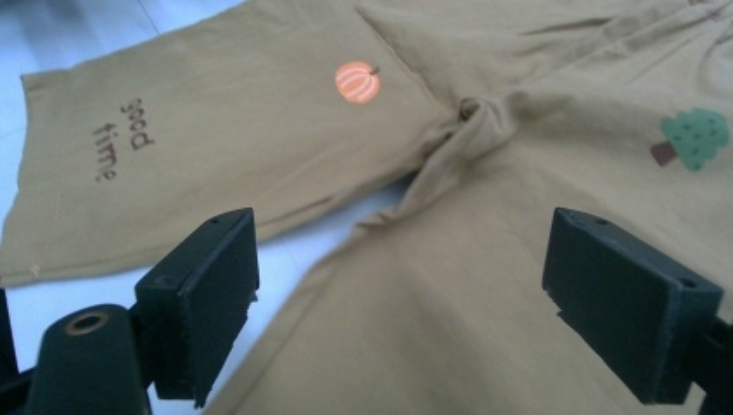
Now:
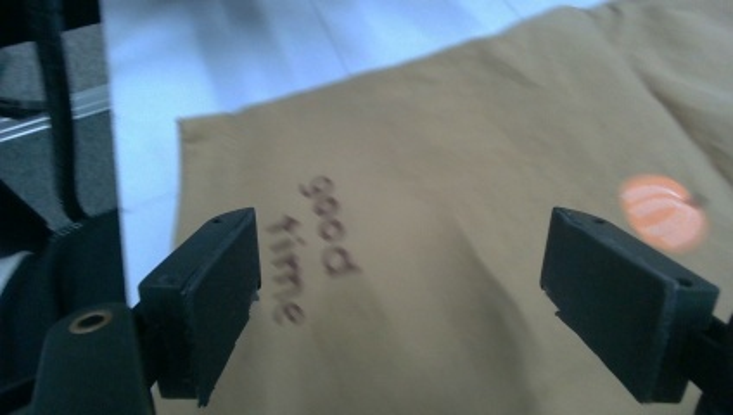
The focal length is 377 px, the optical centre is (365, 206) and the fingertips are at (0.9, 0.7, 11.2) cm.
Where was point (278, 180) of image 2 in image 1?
[103, 106]
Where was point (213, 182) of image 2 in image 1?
[53, 113]
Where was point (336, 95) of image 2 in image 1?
[147, 49]
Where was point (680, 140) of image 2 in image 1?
[371, 40]
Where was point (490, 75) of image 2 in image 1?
[256, 21]
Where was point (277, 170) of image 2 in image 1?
[102, 99]
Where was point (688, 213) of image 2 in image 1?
[371, 79]
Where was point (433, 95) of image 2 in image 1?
[217, 39]
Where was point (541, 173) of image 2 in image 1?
[288, 75]
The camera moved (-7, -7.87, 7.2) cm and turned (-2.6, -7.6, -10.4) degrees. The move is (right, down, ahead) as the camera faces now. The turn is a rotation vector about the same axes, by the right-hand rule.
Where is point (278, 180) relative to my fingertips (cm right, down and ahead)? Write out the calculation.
In image 1: (103, 106)
Lens distortion: small
Without the rotation = (103, 106) rotated by (2.6, 7.6, 10.4) degrees = (190, 57)
Disparity in y = 57 - 180 = -123 px
Pixels from centre = 57 - 206 = -149 px
Depth = (focal length × move down - pixels from centre × move ahead) / disparity = (377 × (-7.87) - (-149) × 7.2) / (-123) = (-2966.99 - (-1072.8)) / (-123) = -1894.19 / (-123) = 15.4 cm
Right of the camera = (x - centre x) × depth / focal length = (278 - 365) × 15.4 / 377 = -3.6 cm
Down from the camera = (y - centre y) × depth / focal length = (180 - 206) × 15.4 / 377 = -1.1 cm
Offset = (right, down, depth) - fingertips = (-3.6, -1.1, 15.4) - (0.9, 0.7, 11.2) = (-4.5, -1.8, 4.2) cm
Between the fingers? no
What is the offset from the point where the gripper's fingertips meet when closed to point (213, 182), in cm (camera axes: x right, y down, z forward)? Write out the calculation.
In image 1: (53, 113)
Lens distortion: small
Without the rotation = (53, 113) rotated by (2.6, 7.6, 10.4) degrees = (146, 57)
Disparity in y = 57 - 182 = -125 px
Pixels from centre = 57 - 206 = -149 px
Depth = (focal length × move down - pixels from centre × move ahead) / disparity = (377 × (-7.87) - (-149) × 7.2) / (-125) = (-2966.99 - (-1072.8)) / (-125) = -1894.19 / (-125) = 15.2 cm
Right of the camera = (x - centre x) × depth / focal length = (213 - 365) × 15.2 / 377 = -6.1 cm
Down from the camera = (y - centre y) × depth / focal length = (182 - 206) × 15.2 / 377 = -1.0 cm
Offset = (right, down, depth) - fingertips = (-6.1, -1.0, 15.2) - (0.9, 0.7, 11.2) = (-7.0, -1.7, 4.0) cm
Between the fingers? no
